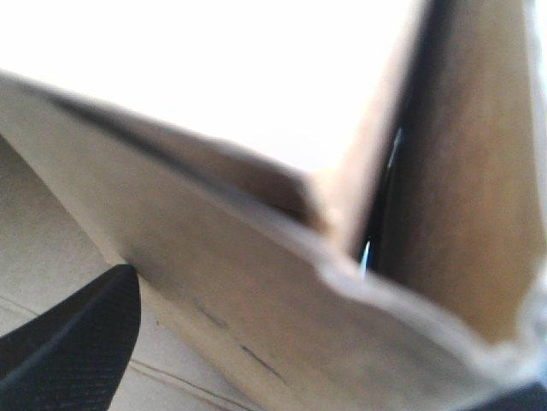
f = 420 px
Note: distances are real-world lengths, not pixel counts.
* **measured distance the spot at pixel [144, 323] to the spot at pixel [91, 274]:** 42mm
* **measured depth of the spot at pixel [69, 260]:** 230mm
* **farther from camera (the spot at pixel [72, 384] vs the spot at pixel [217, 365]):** the spot at pixel [217, 365]
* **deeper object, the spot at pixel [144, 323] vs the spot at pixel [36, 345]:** the spot at pixel [144, 323]
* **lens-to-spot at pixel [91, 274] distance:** 225mm
